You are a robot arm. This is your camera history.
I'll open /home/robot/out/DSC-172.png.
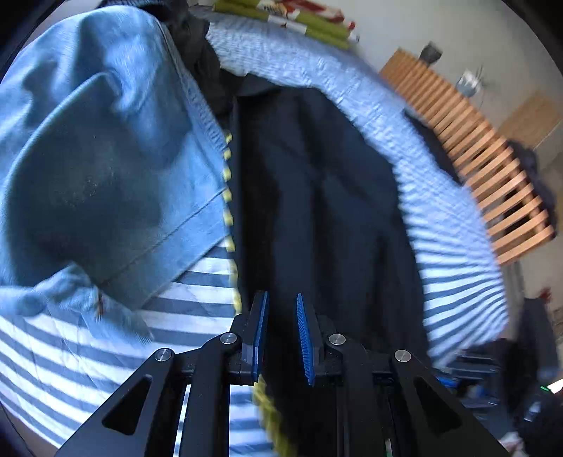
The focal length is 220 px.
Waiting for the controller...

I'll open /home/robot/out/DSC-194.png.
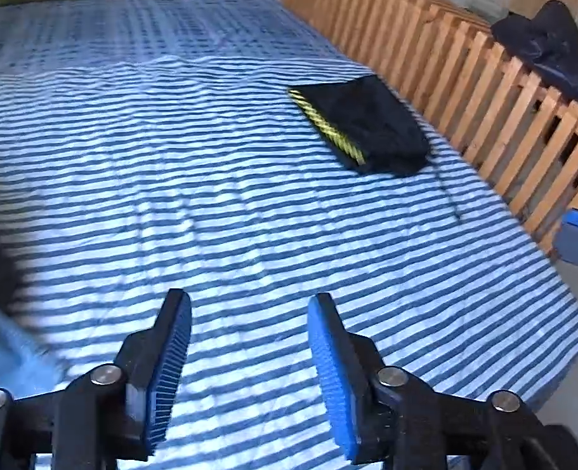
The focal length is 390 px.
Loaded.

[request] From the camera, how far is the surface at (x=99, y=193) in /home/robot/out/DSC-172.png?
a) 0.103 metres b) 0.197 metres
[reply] a) 0.103 metres
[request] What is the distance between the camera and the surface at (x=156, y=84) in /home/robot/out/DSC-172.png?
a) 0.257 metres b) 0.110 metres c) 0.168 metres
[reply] b) 0.110 metres
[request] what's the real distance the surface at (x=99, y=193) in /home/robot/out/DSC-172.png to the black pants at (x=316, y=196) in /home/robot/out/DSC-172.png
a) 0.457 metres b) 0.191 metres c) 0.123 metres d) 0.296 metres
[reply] b) 0.191 metres
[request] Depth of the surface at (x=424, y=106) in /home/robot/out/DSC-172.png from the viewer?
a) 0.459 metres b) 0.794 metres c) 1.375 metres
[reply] b) 0.794 metres
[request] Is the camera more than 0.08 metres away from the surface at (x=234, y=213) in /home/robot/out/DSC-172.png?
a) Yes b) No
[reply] a) Yes
